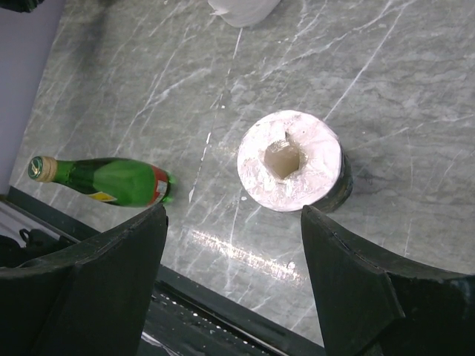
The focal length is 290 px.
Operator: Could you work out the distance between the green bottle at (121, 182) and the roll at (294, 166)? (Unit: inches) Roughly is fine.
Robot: Straight line: 9 inches.
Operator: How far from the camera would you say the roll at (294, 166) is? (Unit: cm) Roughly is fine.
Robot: Depth: 27 centimeters.
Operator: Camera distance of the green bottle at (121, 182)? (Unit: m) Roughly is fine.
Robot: Its depth is about 0.37 meters.
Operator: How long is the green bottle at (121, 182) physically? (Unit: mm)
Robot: I'd put the green bottle at (121, 182) at 185 millimeters.
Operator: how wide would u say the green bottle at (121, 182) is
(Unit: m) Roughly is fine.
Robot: I'd estimate 0.05 meters.
